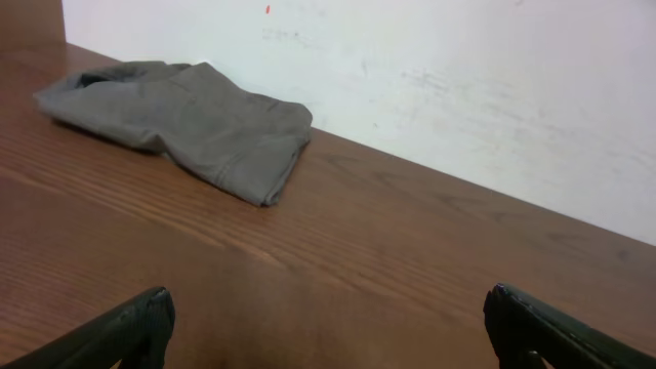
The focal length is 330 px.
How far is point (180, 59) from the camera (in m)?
0.584
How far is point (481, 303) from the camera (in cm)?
36.0
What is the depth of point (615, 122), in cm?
53.4
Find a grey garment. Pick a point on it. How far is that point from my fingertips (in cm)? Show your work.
Where the fingertips would meet: at (326, 303), depth ≈ 9.5 cm
Grey garment: at (165, 108), depth ≈ 42.4 cm
Ahead = object depth - fingertip depth = 42.4 - 9.5 = 32.9 cm
Right of the fingertips ≈ -21.0 cm
Down from the fingertips ≈ -13.3 cm
Distance = √(ahead² + right² + down²) = √(32.9² + (-21.0)² + (-13.3)²) = 41.2 cm
